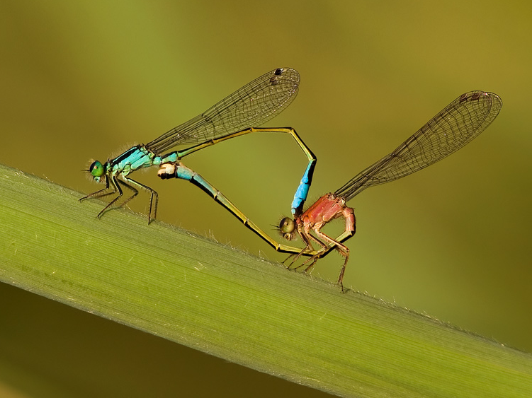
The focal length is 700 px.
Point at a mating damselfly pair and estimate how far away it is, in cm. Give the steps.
Position in the image: (268, 108)
Endpoints: (92, 173), (497, 114)
Size in pixels = √((497 - 92)² + (173 - 114)²) = 409 px
Actual size ≈ 3.9 cm
Distance = focal length × actual size / size in pixels = 700 × 3.9 / 409 = 6.7 cm
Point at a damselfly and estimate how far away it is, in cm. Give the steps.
Position in the image: (389, 170)
Endpoints: (287, 259), (496, 95)
Size in pixels = √((496 - 287)² + (259 - 95)²) = 266 px
Actual size ≈ 2.5 cm
Distance = focal length × actual size / size in pixels = 700 × 2.5 / 266 = 6.6 cm
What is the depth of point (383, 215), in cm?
6.6
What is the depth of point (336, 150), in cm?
6.8
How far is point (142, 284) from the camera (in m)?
0.040
